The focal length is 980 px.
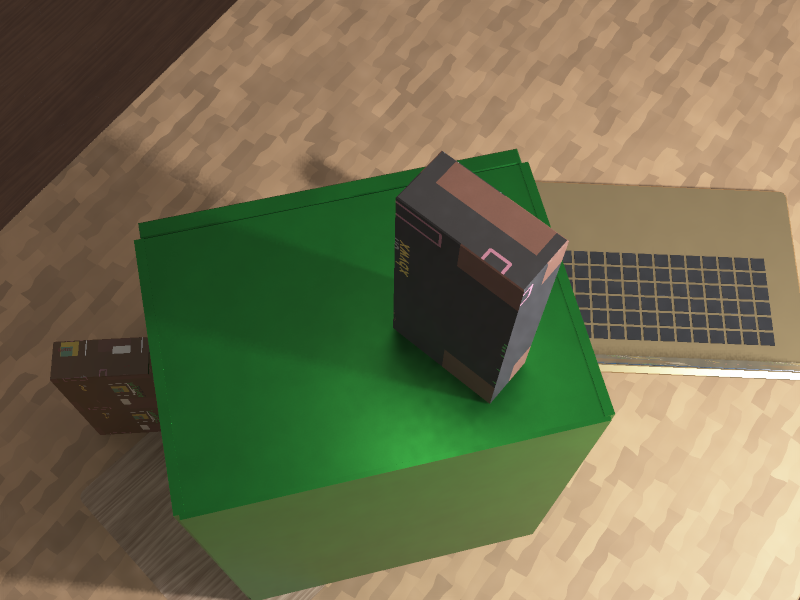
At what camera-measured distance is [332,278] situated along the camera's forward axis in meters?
0.71

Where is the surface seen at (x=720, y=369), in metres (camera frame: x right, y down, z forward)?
(0.294, 0.064, 0.895)

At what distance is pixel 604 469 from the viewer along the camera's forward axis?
3.483ft

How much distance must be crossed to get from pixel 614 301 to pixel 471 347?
55.1 cm

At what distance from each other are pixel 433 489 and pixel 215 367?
0.616 feet

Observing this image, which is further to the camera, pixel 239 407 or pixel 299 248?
pixel 299 248

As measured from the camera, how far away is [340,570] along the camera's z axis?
37.53 inches

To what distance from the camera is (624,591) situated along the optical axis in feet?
3.31

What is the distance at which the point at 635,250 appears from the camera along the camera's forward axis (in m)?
1.16

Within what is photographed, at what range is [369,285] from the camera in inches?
28.03

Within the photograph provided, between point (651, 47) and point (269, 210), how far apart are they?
76.2 cm

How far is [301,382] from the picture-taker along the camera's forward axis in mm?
680

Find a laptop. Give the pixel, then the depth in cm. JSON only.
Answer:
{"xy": [682, 278], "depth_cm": 114.4}

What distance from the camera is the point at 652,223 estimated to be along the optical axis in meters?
1.18

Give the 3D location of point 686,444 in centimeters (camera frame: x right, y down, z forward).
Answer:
(31.5, 15.9, 107.5)

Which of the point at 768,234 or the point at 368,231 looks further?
the point at 768,234

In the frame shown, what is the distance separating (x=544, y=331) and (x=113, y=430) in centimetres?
56.0

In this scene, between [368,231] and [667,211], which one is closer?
[368,231]
